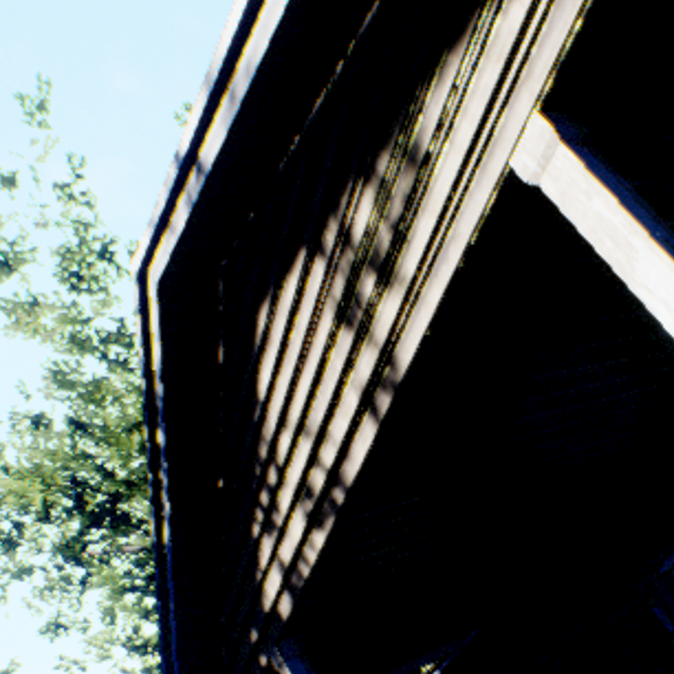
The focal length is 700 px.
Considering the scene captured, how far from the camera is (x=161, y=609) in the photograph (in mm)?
6794

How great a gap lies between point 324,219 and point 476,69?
57.7 inches

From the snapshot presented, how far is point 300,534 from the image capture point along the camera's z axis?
5371 mm

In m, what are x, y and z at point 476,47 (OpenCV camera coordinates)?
(0.62, -1.20, 3.24)

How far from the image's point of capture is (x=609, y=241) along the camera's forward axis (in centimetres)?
270

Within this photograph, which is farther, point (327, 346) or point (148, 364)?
point (148, 364)

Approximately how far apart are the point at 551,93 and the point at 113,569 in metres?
26.9

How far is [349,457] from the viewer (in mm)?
4592

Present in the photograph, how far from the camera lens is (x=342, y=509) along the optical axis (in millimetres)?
4765

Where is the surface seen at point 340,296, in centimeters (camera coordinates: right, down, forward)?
(5, -22, 443)

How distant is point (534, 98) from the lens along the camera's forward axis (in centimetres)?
298

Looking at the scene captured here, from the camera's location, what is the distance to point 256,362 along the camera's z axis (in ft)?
18.3

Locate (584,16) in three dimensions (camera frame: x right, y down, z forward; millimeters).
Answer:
(926, -1149, 2740)

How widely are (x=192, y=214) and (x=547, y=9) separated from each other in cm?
261

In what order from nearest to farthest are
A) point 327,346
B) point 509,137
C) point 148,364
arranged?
1. point 509,137
2. point 327,346
3. point 148,364

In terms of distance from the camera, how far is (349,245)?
4.28 m

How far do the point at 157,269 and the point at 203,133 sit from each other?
1388mm

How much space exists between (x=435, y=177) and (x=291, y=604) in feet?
12.3

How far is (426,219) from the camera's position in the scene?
365cm

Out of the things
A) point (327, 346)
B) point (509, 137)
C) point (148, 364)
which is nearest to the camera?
point (509, 137)

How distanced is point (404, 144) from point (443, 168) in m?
0.33
